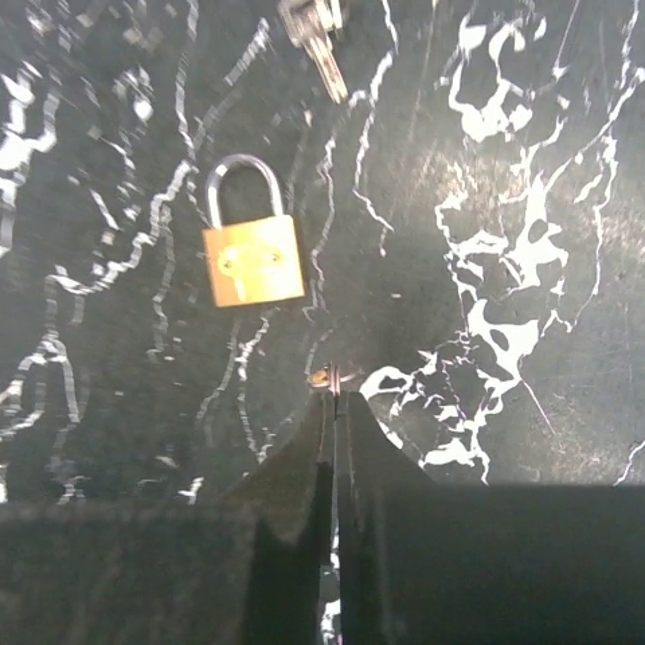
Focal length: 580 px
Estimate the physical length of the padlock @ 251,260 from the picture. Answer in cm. 6.0 cm
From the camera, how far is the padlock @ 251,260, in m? 0.224 m
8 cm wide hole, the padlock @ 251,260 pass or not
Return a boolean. true
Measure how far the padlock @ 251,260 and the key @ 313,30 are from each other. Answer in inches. 3.5 in
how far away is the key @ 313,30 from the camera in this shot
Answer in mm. 217 mm
